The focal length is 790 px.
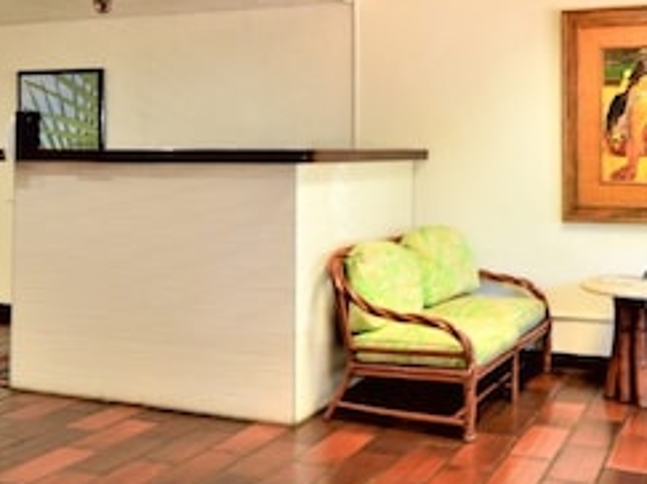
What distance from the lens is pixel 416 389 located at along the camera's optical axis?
15.3 feet

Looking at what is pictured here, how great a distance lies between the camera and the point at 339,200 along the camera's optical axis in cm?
439

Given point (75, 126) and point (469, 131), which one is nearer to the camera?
point (469, 131)

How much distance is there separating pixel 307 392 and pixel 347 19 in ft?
8.92

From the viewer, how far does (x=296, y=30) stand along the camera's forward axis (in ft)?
18.9

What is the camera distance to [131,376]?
14.9 feet

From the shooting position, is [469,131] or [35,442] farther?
[469,131]

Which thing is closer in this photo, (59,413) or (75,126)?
(59,413)

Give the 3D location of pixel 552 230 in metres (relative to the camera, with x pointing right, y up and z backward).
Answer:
(1.46, 0.08, -4.89)

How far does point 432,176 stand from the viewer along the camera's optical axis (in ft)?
17.2

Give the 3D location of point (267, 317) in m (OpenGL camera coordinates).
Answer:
(-0.26, -0.36, -4.11)

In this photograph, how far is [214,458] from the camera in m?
3.73

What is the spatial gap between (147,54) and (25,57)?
3.99ft

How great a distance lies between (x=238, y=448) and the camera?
385 centimetres

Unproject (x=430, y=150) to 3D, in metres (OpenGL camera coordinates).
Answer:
(0.73, 0.63, -5.26)

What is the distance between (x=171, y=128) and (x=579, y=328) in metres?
3.44

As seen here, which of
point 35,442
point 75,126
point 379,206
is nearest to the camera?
point 35,442

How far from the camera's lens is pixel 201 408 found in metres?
4.34

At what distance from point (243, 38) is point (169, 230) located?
7.26 feet

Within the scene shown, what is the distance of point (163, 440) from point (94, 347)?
89cm

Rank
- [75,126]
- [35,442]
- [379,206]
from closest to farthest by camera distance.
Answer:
1. [35,442]
2. [379,206]
3. [75,126]

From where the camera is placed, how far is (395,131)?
17.7 ft

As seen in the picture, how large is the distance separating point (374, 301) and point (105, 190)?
1601mm
